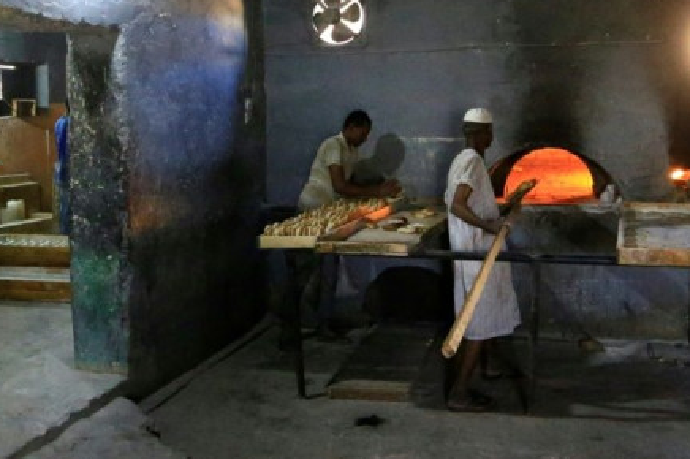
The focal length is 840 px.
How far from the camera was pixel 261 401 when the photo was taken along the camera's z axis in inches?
261

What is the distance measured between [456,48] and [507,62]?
0.52 meters

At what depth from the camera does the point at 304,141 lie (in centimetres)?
883

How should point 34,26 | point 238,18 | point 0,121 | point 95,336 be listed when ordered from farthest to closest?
point 0,121 > point 238,18 > point 95,336 > point 34,26

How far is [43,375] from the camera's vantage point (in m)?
6.17

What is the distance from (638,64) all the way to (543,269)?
84.3 inches

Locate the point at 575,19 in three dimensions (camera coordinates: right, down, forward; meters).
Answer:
(2.19, -2.00, 8.01)

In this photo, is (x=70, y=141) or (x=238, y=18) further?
(x=238, y=18)

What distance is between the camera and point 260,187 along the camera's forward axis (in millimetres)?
8852

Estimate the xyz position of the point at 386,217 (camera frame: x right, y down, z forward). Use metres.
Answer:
(0.36, -0.10, 7.19)

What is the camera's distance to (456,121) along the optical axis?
27.5ft

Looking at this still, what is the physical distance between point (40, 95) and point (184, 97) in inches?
248

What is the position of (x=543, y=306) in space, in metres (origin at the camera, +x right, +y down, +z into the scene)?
(1.95, 0.75, 8.33)

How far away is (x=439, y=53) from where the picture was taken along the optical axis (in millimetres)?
8332

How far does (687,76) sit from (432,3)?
2496 millimetres

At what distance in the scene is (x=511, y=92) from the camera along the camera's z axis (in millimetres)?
8178

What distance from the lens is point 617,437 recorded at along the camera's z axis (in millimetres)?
5802

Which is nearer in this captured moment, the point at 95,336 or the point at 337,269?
the point at 95,336

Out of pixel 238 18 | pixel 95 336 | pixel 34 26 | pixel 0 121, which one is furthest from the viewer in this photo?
pixel 0 121

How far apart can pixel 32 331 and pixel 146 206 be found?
1.90 meters

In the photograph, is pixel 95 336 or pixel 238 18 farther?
pixel 238 18

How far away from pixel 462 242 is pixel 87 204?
2858 millimetres

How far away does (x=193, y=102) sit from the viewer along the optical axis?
23.4 ft
